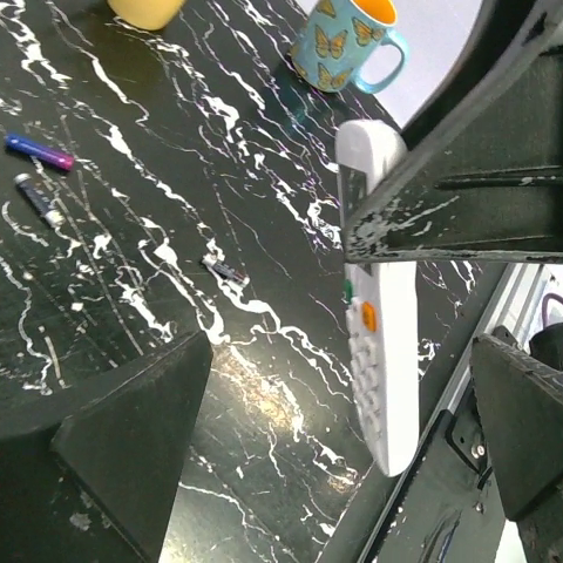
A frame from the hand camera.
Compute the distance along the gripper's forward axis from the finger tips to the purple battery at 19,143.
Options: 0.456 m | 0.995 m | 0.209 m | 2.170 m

0.209 m

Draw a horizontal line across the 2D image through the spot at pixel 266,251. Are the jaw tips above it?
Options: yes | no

no

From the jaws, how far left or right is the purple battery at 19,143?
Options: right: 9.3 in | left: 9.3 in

left: 9.3 in

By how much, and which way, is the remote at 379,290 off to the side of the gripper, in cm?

Right: 1.4 cm.

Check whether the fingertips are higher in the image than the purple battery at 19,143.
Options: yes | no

no

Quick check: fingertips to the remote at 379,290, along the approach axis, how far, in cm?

1.8 cm.

